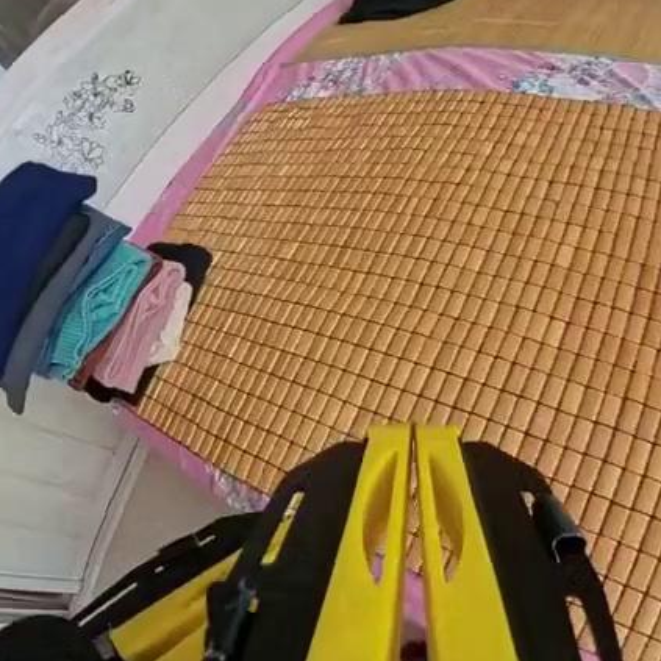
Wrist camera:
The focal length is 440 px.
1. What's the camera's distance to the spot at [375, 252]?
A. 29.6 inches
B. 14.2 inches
A. 29.6 inches
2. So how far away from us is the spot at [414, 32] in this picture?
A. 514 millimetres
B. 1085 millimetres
B. 1085 millimetres
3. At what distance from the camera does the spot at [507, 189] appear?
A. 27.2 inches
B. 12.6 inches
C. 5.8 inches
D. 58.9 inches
A. 27.2 inches
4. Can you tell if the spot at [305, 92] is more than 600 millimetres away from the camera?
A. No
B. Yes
B. Yes
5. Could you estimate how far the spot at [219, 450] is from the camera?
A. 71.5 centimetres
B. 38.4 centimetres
A. 71.5 centimetres
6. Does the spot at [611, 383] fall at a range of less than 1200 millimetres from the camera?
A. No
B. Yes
B. Yes
